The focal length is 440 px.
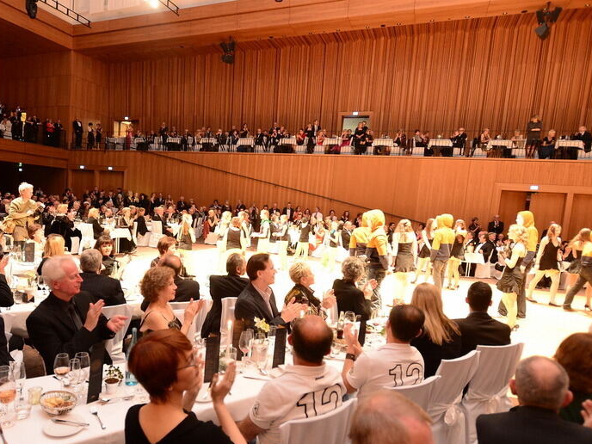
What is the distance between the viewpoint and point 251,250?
43.8 ft

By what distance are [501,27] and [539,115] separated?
3284 mm

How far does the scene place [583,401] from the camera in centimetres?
212

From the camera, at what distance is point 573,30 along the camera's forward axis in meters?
15.7

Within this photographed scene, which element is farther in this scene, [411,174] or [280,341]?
[411,174]

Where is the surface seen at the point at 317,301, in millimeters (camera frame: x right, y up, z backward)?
(174, -710, -3964)

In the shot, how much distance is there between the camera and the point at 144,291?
2.84 m

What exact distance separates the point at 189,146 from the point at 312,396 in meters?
17.1

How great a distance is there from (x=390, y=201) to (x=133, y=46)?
41.0 feet

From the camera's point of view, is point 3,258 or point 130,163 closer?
point 3,258

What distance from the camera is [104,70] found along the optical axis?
2065 centimetres

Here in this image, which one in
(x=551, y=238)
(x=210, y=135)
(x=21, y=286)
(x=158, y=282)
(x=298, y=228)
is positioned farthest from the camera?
(x=210, y=135)

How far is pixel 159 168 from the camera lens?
59.4ft

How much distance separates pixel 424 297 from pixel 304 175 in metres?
13.2

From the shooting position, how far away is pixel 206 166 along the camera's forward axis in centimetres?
1736

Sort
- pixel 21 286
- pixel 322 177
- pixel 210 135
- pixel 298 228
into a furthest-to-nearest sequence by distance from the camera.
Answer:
pixel 210 135 > pixel 322 177 > pixel 298 228 > pixel 21 286

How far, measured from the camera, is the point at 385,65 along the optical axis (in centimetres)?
1766

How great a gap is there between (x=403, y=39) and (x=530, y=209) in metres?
7.92

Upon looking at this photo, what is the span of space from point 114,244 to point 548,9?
13.6 metres

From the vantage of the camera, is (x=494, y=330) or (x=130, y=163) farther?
(x=130, y=163)

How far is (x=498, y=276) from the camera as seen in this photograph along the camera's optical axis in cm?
1154

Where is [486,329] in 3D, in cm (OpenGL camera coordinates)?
(134, -77, -331)

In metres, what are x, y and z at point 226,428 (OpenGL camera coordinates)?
(-0.28, -0.82, -1.70)
